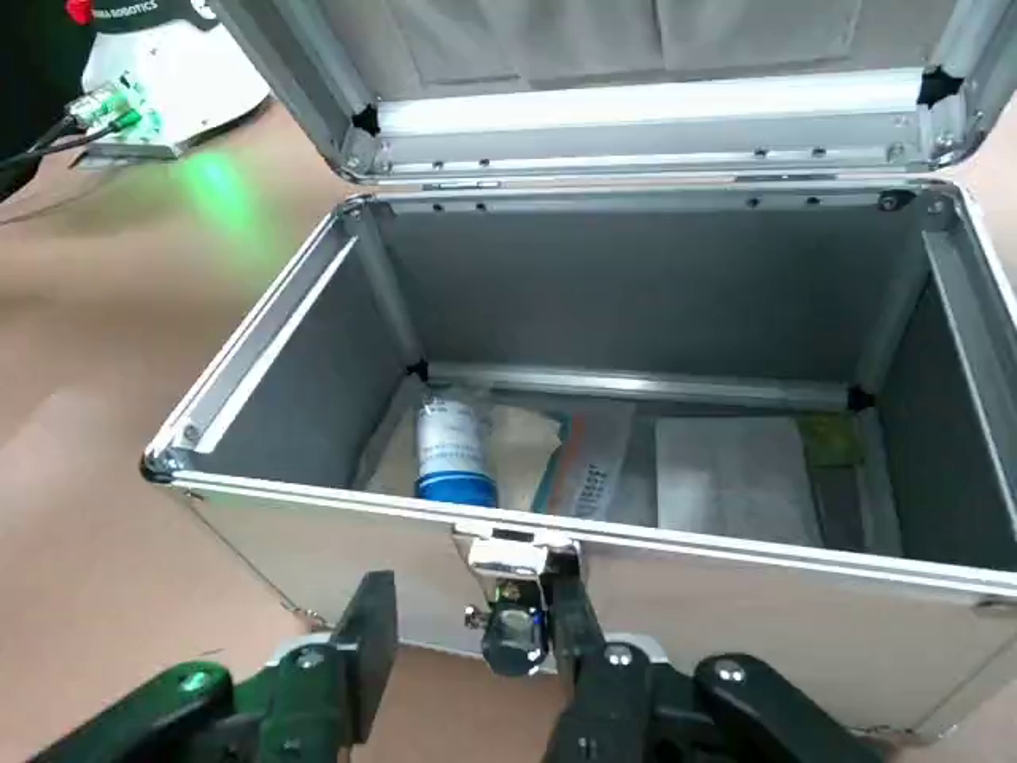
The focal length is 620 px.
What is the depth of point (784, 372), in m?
0.296
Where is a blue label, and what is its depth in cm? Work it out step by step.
Location: (456, 450)
Opposite edges: (417, 449), (487, 449)
Span in pixels = 487 - 417 = 70 px
True span ≈ 3.1 cm
Distance from the camera = focal length · true span / span in pixels = 620 · 3.1 / 70 = 27.5 cm
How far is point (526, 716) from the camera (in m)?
0.232
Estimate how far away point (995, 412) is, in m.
0.168
